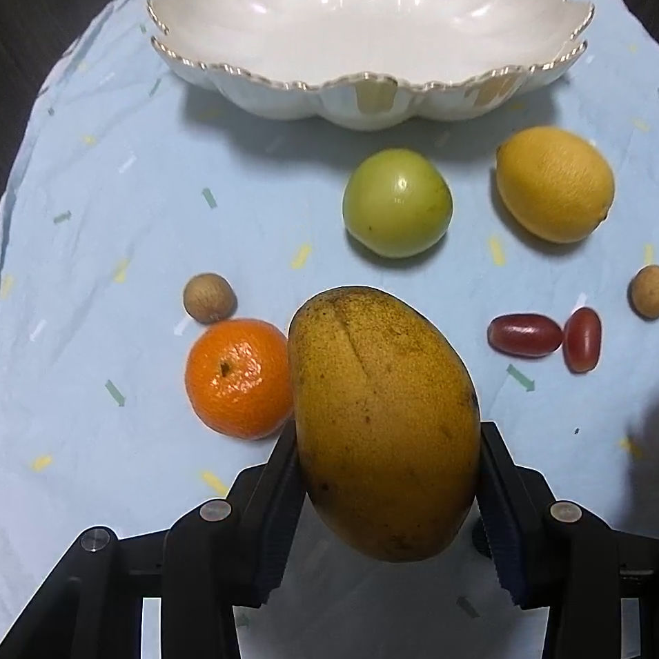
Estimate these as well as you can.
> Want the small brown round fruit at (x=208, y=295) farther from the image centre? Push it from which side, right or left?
Right.
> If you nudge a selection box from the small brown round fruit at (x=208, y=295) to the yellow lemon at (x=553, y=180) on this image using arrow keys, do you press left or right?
Right.
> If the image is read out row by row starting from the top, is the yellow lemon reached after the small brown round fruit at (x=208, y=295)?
No.
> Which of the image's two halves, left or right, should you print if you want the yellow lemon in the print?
Right.
